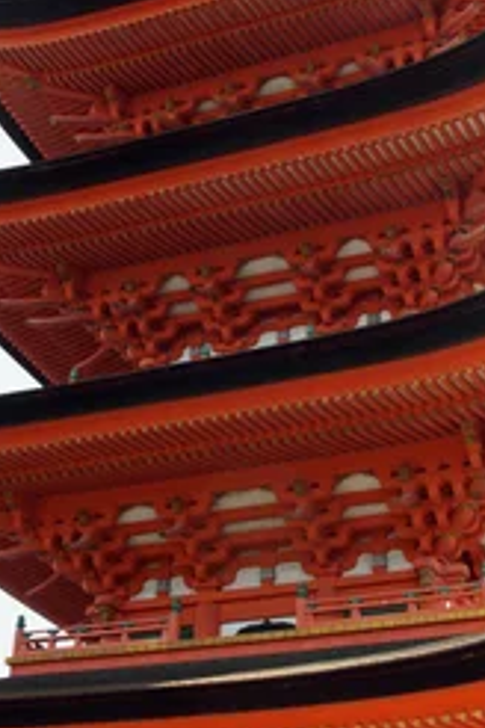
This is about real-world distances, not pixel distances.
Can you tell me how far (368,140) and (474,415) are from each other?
3276 millimetres

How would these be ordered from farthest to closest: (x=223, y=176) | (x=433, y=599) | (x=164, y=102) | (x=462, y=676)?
(x=164, y=102)
(x=223, y=176)
(x=433, y=599)
(x=462, y=676)

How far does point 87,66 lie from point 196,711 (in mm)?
10161

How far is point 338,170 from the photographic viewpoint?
50.9 ft

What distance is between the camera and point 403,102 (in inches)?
580

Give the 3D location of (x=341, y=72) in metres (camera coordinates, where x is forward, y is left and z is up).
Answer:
(17.84, -1.26, 3.69)

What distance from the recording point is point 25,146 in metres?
20.8

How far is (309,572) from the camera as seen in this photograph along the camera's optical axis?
14473 millimetres

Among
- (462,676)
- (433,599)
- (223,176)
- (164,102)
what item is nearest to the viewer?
(462,676)

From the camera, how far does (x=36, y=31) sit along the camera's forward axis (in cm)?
1859

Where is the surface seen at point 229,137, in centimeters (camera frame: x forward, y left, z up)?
(1574, 15, 253)

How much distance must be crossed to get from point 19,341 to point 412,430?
7.09 meters

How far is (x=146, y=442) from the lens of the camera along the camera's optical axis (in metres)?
14.8

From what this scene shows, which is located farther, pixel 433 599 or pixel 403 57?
pixel 403 57

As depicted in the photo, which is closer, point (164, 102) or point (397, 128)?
point (397, 128)

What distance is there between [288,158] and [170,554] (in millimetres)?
4553

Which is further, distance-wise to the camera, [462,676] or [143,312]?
[143,312]

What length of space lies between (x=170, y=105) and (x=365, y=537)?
23.8ft

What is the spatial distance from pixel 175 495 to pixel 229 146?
13.0 feet

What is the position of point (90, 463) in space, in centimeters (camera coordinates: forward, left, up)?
(1519, 166, -108)

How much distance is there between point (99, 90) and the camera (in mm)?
19246

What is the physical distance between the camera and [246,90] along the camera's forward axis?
1839cm

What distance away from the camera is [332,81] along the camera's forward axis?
17815 millimetres
